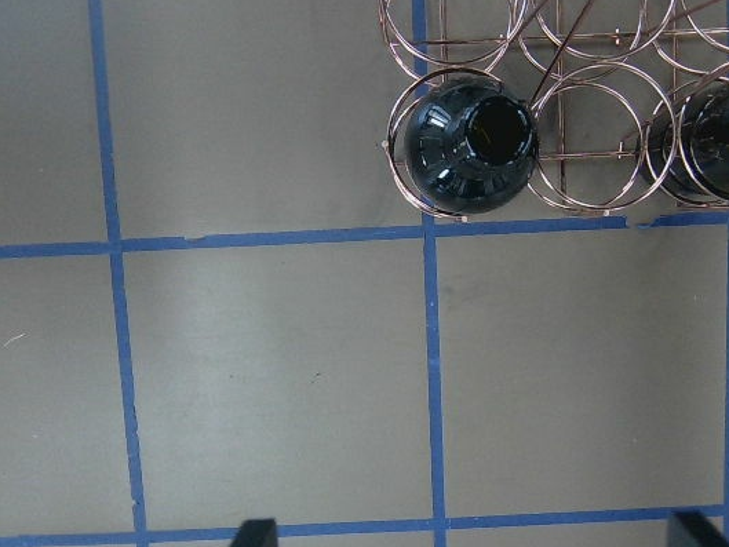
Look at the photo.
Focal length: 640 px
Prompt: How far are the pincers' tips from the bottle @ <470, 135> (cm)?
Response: 14.1

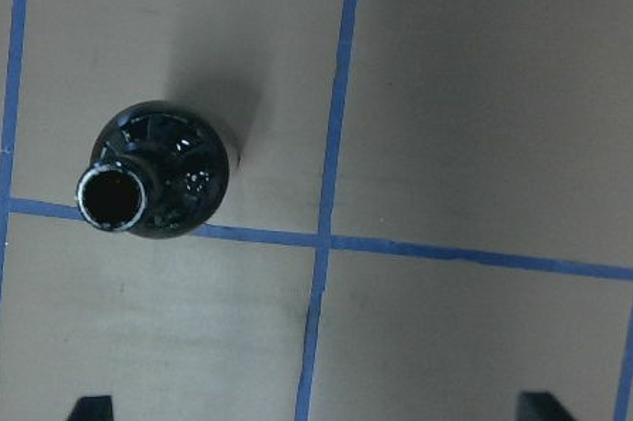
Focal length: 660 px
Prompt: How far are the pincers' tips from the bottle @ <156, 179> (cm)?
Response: 11.9

